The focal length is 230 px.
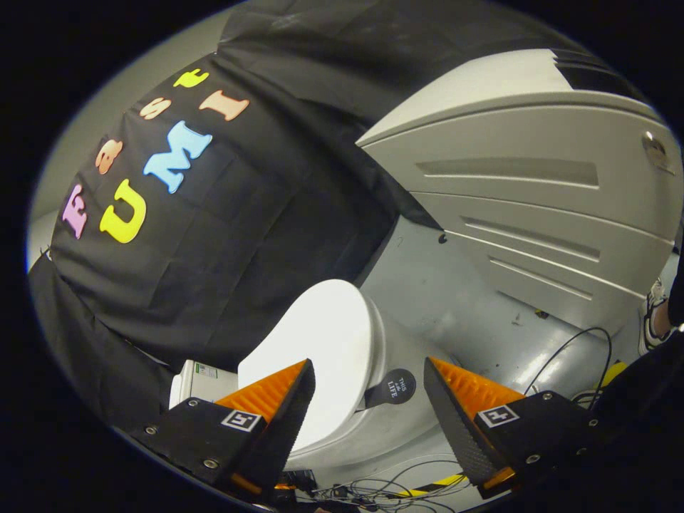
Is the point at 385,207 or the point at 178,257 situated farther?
the point at 385,207

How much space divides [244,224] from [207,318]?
59.1 centimetres

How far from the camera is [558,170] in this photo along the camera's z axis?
0.337 feet

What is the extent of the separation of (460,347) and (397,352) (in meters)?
0.438

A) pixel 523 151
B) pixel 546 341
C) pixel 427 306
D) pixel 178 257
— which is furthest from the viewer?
pixel 178 257

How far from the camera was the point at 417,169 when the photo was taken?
0.881ft

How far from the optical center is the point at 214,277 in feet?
3.444

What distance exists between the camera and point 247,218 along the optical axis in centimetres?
106.3

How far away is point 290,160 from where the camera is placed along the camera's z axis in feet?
3.525

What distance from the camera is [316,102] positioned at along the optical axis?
0.871 meters

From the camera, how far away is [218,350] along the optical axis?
1.097 m

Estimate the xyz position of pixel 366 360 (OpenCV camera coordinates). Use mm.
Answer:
(26, 141, 252)

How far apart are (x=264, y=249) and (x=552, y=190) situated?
114.7cm

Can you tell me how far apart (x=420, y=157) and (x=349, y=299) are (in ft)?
0.826

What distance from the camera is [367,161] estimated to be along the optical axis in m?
1.115

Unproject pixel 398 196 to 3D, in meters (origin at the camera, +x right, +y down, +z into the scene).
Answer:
(0.277, -0.350, 1.115)
